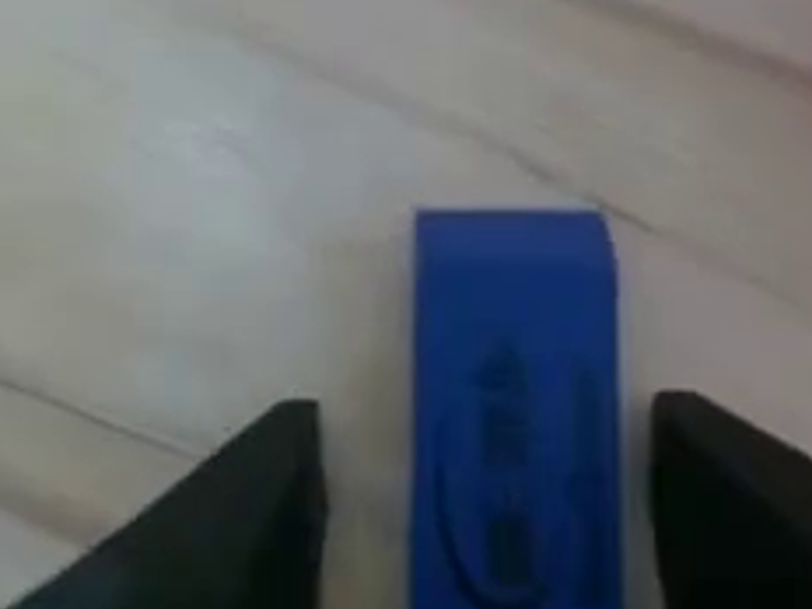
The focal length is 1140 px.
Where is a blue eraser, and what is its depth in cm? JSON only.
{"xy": [519, 530], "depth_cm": 10.3}
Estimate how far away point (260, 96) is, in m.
0.118
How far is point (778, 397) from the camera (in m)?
0.112
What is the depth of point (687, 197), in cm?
11.6
